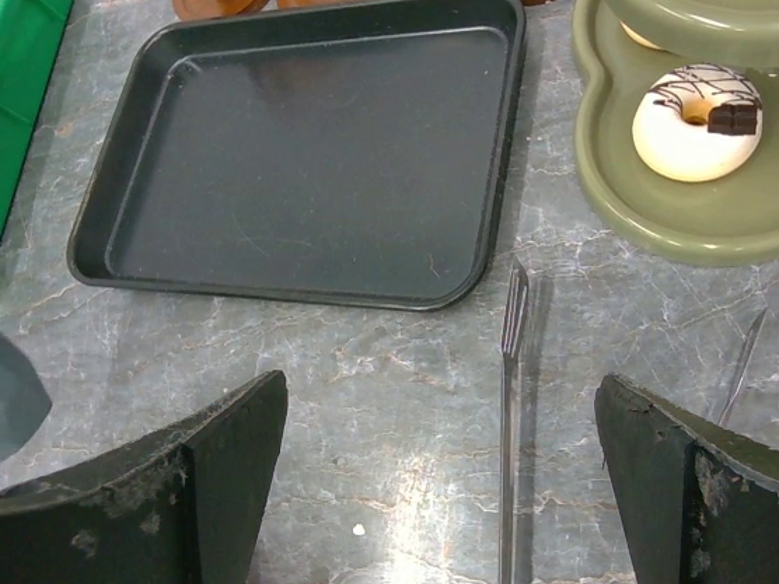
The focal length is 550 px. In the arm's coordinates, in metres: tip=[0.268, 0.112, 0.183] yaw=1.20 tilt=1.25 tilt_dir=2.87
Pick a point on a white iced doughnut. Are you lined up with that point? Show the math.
White iced doughnut: pixel (677, 144)
Where the gripper would land if lowered vertically: (533, 453)
Gap right in the picture: about 0.096 m
Gap up in the picture: about 0.159 m
Picture right, in the arm's axes = (cos(yaw), sin(yaw)) = (cos(1.20), sin(1.20)) = (0.362, 0.932)
Picture up, in the arm's axes = (-sin(yaw), cos(yaw)) = (-0.932, 0.362)
Move = gap right * picture right + gap up * picture up = 0.096 * (0.362, 0.932) + 0.159 * (-0.932, 0.362) = (-0.113, 0.147) m
Goal = tip + move = (0.268, 0.112) + (-0.113, 0.147) = (0.155, 0.259) m
Distance to move = sqrt((-0.113)^2 + 0.147^2) = 0.185 m
Lined up (within 0.02 m)? 0.185 >= 0.02, so no
